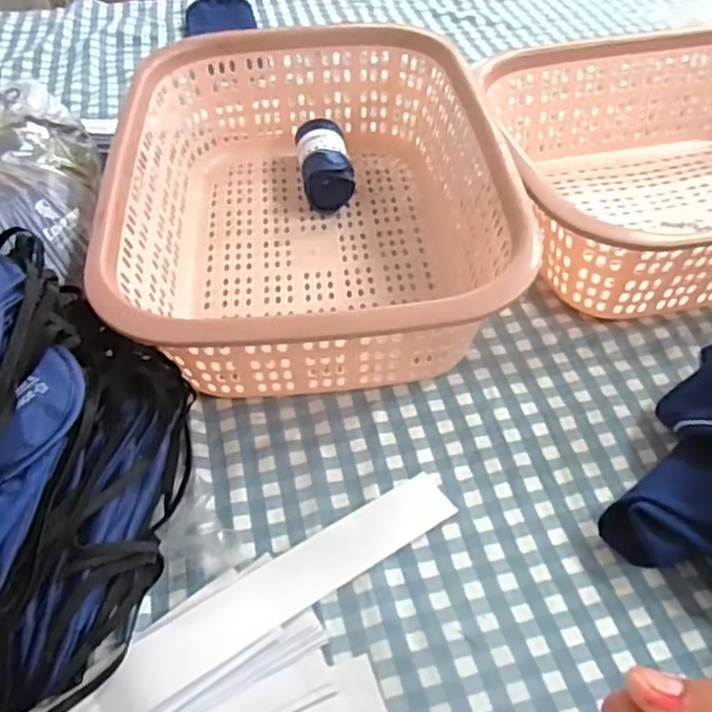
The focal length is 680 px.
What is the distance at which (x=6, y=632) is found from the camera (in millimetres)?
304

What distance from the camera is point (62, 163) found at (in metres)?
0.513

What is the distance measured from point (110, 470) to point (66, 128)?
0.316 meters

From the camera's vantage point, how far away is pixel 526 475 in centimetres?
43.5

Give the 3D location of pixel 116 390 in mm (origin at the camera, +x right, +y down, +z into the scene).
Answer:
(-134, 19, 383)

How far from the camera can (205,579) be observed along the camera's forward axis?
384 mm

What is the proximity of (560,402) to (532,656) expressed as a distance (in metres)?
0.175

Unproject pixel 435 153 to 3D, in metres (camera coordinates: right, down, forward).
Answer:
(0.077, -0.196, 0.665)

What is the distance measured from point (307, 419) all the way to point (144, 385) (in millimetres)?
114

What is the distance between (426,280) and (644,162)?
0.281 meters

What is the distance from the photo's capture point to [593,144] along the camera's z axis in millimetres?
661

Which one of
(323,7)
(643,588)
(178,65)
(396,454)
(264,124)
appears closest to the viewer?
(643,588)

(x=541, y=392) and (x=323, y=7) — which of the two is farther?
(x=323, y=7)

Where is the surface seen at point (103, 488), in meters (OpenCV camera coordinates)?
(-0.129, 0.068, 0.350)

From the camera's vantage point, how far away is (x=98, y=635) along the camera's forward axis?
13.29 inches

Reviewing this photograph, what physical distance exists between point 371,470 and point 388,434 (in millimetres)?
31

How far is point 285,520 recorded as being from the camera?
0.413m

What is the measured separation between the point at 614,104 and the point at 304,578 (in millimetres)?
520

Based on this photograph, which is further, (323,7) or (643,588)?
(323,7)

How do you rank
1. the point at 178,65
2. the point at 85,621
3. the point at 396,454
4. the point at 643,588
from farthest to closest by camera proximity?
the point at 178,65 → the point at 396,454 → the point at 643,588 → the point at 85,621

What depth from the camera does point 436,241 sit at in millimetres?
574

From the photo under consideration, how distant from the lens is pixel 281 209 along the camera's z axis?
60.8 centimetres

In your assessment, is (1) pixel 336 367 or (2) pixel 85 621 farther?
(1) pixel 336 367
